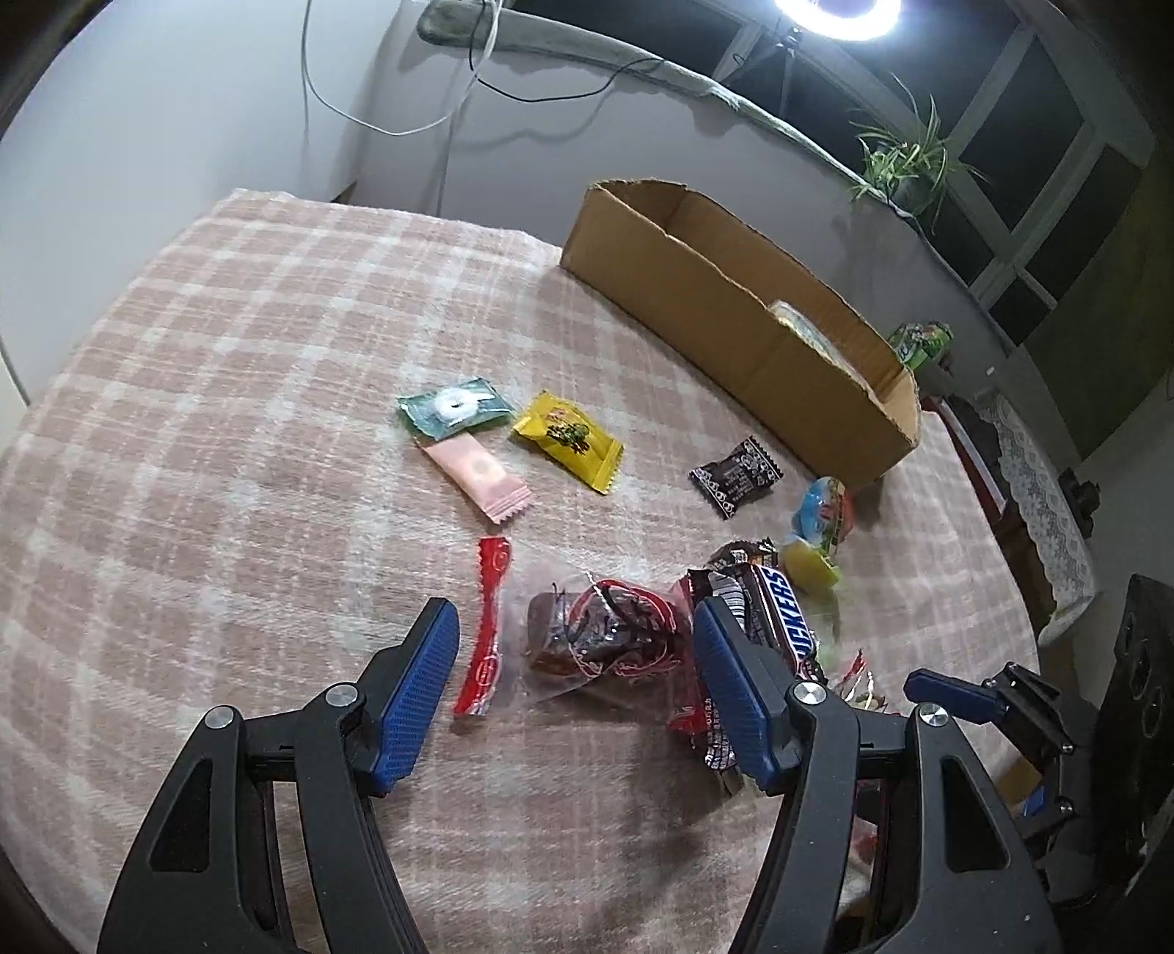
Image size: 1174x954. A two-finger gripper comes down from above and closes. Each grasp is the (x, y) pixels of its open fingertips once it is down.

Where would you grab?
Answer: [[719, 438], [766, 504]]

